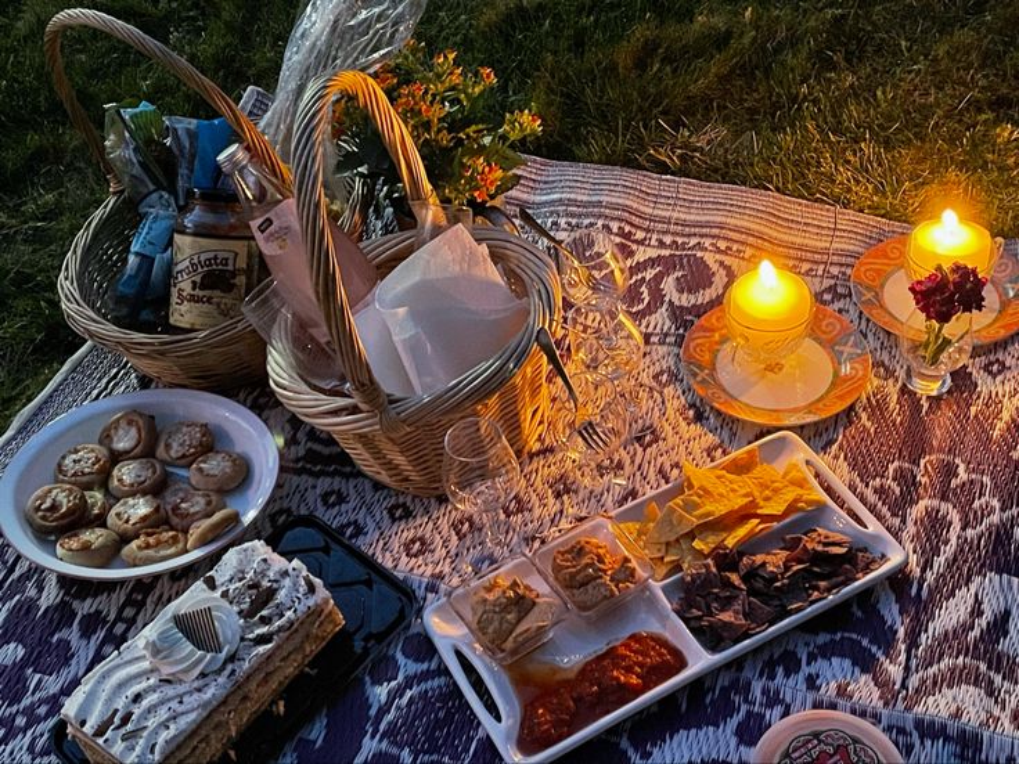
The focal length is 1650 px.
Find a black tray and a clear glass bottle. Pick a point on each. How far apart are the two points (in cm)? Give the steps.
Black tray: pixel (338, 658), depth ≈ 132.9 cm
Clear glass bottle: pixel (291, 241), depth ≈ 139.1 cm
Offset across the image ≈ 34.4 cm
Depth offset = 139.1 − 132.9 = 6.2 cm
Distance = √(offset across the image² + depth offset²) = √(34.4² + 6.2²) = 35.0 cm
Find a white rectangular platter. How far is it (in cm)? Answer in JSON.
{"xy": [656, 611], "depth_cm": 132.1}
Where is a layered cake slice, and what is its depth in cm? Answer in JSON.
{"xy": [205, 663], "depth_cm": 124.0}
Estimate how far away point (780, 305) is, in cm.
145.9
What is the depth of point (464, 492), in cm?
136.9
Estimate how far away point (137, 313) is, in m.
1.530
